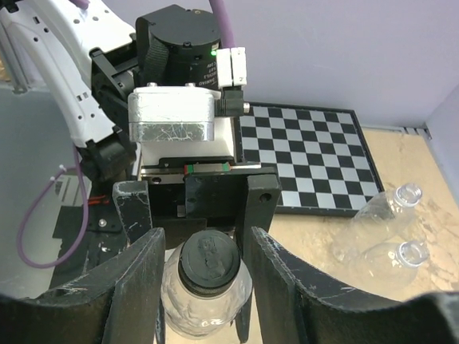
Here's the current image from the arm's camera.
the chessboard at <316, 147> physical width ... 29.7 cm
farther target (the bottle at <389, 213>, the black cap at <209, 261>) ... the bottle
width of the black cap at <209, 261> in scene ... 2.8 cm
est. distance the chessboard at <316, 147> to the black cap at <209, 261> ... 62.8 cm
